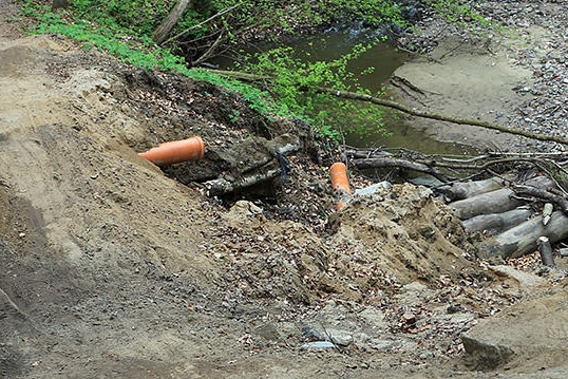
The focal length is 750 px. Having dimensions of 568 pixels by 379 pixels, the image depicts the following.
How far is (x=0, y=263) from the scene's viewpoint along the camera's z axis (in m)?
7.52

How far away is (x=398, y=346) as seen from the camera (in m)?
6.61

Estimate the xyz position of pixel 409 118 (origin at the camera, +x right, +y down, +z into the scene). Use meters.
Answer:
(2.70, -1.52, 15.95)

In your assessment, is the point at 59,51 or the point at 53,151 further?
the point at 59,51

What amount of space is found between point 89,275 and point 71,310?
58 cm

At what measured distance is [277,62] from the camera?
14799mm

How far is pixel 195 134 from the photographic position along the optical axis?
10712mm

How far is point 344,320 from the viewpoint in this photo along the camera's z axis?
7.38 meters

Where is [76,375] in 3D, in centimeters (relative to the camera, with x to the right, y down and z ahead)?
(-165, 148, 608)

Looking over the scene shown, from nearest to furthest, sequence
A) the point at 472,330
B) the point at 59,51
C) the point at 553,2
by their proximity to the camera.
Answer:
the point at 472,330 < the point at 59,51 < the point at 553,2

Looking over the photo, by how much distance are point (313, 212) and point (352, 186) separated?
5.05ft

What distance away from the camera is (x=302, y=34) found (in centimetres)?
2073

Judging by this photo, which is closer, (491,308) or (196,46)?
(491,308)

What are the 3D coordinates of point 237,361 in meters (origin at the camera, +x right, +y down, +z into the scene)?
(-0.39, 1.45, 6.34)

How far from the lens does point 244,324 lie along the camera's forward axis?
7.18m

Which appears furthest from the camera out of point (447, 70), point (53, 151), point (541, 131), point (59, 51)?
point (447, 70)

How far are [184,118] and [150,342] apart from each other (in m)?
4.97

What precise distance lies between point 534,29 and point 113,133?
13.3 m

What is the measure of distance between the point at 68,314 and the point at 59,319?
0.11m

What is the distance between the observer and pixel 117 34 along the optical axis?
50.4 feet

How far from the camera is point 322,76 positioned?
564 inches

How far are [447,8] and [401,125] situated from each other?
5.17m

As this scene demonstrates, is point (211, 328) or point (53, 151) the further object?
point (53, 151)
